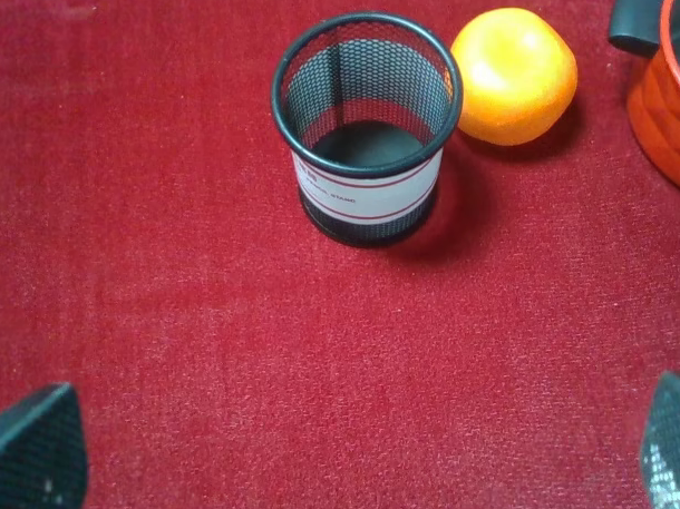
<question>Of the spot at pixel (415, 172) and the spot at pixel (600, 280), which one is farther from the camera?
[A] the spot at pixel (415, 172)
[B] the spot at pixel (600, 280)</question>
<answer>B</answer>
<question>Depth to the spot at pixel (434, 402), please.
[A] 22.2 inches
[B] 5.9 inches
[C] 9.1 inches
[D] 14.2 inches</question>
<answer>D</answer>
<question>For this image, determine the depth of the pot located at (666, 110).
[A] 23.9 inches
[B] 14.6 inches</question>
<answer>B</answer>
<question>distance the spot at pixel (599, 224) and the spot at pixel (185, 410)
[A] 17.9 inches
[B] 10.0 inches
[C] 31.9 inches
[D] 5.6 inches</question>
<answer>B</answer>
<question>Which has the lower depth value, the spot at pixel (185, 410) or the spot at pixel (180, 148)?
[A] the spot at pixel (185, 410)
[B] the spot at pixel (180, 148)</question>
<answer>A</answer>
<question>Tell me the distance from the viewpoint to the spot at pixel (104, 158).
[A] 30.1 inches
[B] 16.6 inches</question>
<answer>B</answer>
